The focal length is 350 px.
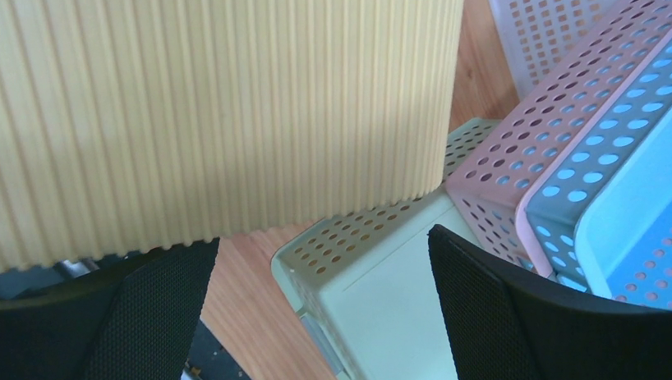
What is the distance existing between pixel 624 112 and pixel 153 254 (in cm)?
26.5

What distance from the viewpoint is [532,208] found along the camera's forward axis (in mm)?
206

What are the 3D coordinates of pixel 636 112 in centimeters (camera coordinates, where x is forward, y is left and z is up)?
(20.6, -17.8, 4.6)

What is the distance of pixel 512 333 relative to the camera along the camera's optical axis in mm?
79

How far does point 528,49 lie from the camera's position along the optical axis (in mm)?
401

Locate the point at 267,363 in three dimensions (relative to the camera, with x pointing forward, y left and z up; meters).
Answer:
(0.337, 0.065, -0.165)

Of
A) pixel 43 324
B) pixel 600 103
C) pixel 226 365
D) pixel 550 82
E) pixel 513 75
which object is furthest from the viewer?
pixel 513 75

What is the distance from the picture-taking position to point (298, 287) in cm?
30.4

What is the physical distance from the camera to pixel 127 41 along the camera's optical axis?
0.067 metres

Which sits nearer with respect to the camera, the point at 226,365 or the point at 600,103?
the point at 600,103

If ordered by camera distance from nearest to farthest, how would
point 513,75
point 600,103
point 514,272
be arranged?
point 514,272 → point 600,103 → point 513,75

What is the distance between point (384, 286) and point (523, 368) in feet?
0.669

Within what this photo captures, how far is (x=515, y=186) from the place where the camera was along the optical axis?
22.6cm

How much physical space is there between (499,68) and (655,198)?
0.205 meters

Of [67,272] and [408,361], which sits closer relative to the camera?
[67,272]

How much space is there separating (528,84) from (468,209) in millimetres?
245

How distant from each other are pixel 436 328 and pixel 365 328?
0.072 meters

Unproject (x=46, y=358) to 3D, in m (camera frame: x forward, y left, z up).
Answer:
(0.063, 0.052, -0.030)

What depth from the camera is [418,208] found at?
28.9 centimetres

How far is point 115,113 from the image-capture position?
0.233ft

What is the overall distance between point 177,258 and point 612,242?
37.8cm

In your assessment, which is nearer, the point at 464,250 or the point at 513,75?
the point at 464,250

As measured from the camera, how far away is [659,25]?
25.3cm
